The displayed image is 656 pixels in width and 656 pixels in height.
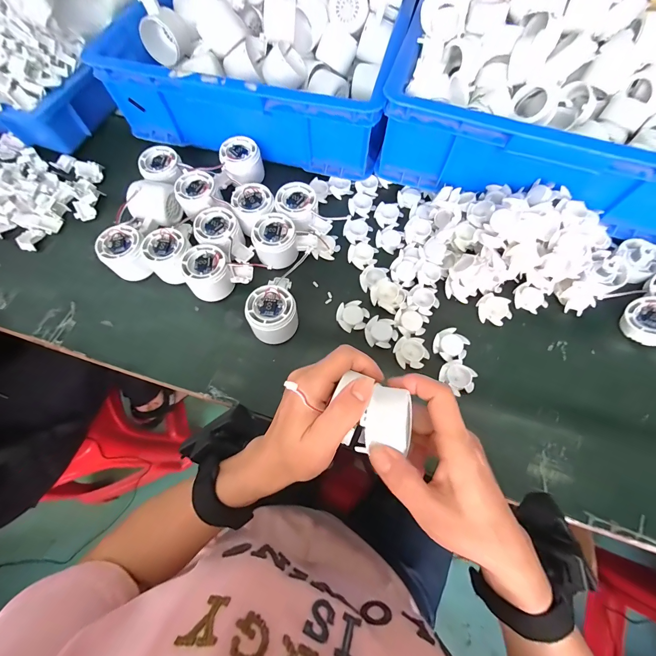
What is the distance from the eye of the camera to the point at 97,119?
53.5 cm

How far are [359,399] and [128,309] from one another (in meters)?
0.363

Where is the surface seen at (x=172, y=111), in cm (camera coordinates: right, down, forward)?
(-23.4, -32.5, 47.7)

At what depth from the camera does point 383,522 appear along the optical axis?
1.562 feet

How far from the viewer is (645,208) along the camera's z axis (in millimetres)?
395

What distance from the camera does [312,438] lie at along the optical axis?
0.707ft

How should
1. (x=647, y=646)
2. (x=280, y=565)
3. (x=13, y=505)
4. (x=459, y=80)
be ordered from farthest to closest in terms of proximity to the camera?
(x=647, y=646)
(x=13, y=505)
(x=459, y=80)
(x=280, y=565)

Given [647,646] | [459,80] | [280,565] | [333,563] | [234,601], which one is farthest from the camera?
[647,646]

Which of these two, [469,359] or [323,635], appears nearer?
[323,635]

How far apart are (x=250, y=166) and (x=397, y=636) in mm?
533

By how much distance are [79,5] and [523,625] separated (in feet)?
2.798

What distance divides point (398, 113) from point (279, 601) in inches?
19.07

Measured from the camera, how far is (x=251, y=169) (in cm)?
46.8

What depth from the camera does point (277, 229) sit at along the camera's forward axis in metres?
0.414

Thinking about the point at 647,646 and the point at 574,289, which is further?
the point at 647,646

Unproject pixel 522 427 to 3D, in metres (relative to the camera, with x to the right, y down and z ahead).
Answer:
(0.219, 0.112, 0.358)

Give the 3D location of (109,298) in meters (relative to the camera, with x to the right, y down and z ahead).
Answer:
(-0.297, -0.041, 0.430)

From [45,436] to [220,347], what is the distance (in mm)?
374

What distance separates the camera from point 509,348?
15.49 inches

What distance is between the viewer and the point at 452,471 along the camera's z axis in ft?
0.689

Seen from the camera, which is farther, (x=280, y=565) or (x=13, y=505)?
(x=13, y=505)

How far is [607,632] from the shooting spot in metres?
0.734

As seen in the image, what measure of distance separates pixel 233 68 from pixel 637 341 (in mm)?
666
